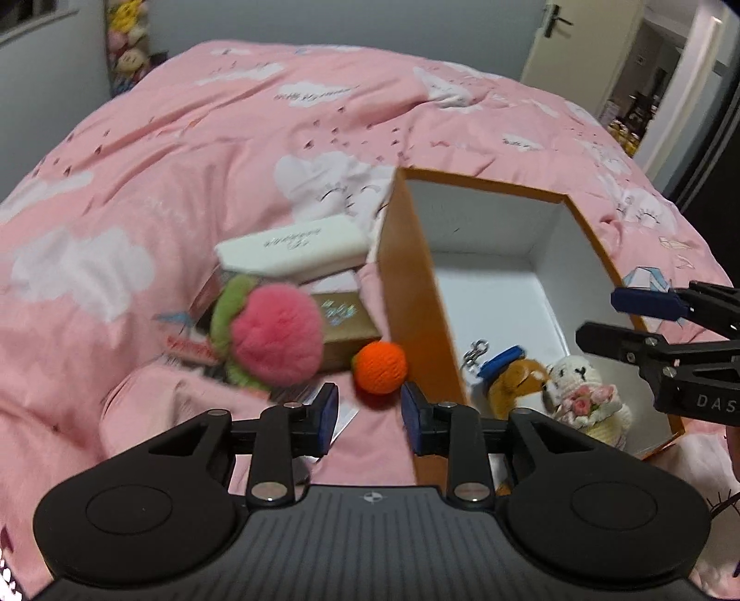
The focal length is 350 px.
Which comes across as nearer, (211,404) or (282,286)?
(211,404)

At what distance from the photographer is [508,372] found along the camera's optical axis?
27.2 centimetres

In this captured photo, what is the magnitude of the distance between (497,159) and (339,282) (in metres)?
0.353

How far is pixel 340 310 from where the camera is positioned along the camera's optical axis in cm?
29.8

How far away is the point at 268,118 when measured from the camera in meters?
0.510

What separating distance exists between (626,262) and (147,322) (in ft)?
1.678

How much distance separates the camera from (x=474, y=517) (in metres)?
0.053

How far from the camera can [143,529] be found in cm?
4.2

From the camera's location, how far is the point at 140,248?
23.5cm

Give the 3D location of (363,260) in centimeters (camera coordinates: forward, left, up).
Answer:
(37.9, 0.8, 5.2)

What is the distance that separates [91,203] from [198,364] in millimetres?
247

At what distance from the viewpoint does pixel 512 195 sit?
345 millimetres

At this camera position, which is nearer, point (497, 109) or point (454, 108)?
point (454, 108)

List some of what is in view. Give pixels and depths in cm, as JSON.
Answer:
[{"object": "pink cloud-print duvet", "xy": [185, 139], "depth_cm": 38.6}, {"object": "gold-brown carton", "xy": [349, 324], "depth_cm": 29.1}]

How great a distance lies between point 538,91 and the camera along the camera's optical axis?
1.166 meters

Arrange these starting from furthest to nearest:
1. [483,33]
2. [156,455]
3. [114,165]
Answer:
[483,33] > [114,165] > [156,455]

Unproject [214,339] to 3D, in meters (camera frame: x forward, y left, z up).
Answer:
(0.235, 0.115, -0.023)

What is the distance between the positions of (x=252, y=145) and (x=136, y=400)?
0.352 m
